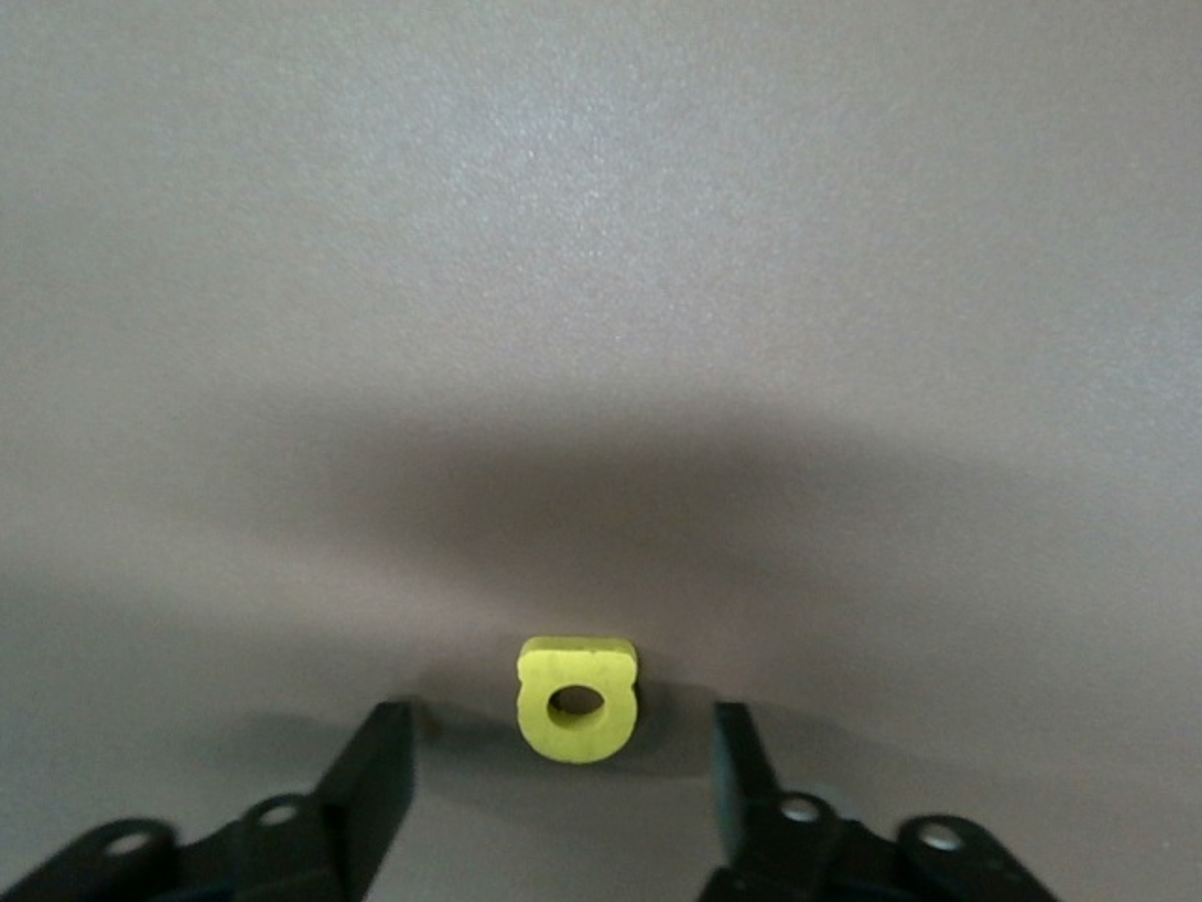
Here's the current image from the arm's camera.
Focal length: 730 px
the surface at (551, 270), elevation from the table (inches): 0.0
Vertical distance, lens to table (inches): 5.6
